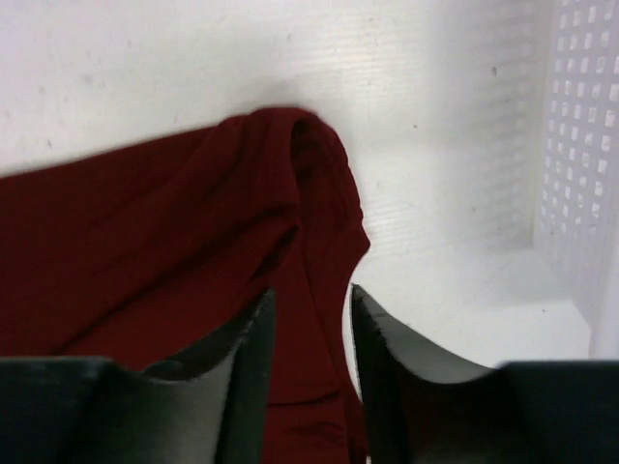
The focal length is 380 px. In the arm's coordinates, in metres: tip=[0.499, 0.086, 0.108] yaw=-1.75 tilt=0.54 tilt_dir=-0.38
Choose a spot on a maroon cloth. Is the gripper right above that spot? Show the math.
Maroon cloth: pixel (136, 246)
Going straight down, the gripper lands at: (297, 218)
Gap right in the image ≈ -0.097 m
Gap up in the image ≈ -0.015 m
Image right, in the arm's axes = (cos(yaw), sin(yaw)) = (cos(-1.75), sin(-1.75)) = (-0.178, -0.984)
Image up, in the arm's axes = (-sin(yaw), cos(yaw)) = (0.984, -0.178)
Move = gap right × image right + gap up × image up = -0.097 × (-0.178, -0.984) + (-0.015) × (0.984, -0.178) = (0.003, 0.098) m
Target = tip + move = (0.499, 0.086) + (0.003, 0.098) = (0.502, 0.184) m
Distance to move = √(0.003² + 0.098²) = 0.098 m
Lined up (within 0.02 m)? 0.098 ≥ 0.02, so no
